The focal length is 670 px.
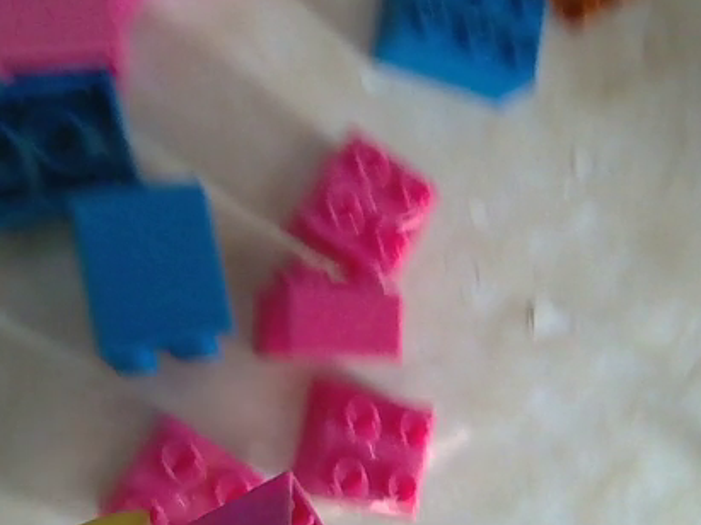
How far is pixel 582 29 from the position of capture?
25.4 centimetres

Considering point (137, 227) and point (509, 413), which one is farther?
point (509, 413)

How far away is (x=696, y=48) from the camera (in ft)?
0.90

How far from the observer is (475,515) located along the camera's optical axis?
0.21m

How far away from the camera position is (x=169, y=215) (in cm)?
15.6

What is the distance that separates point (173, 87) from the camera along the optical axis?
0.19m

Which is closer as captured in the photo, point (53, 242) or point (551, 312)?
point (53, 242)

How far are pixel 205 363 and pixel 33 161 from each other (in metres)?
0.07

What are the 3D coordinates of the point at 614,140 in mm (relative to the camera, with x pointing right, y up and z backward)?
(93, 43, -254)

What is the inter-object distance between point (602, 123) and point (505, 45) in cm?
5.9

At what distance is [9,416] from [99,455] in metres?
0.03

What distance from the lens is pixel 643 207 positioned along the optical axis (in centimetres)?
25.6

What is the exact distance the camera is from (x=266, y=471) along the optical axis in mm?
189

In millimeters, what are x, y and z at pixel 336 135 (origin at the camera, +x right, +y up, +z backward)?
(-5, 39, -211)

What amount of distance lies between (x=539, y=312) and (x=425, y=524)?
7.9 cm

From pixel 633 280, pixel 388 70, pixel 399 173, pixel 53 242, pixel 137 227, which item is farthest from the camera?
pixel 633 280

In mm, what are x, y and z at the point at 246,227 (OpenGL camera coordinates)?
(-31, 10, -196)

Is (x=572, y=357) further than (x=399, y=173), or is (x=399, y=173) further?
(x=572, y=357)

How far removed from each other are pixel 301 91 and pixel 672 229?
14.7cm

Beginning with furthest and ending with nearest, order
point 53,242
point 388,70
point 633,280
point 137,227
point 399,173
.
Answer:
point 633,280 > point 388,70 > point 399,173 > point 53,242 > point 137,227

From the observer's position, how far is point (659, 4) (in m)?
0.27

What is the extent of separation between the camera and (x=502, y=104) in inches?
9.31

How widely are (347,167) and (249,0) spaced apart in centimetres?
6.2
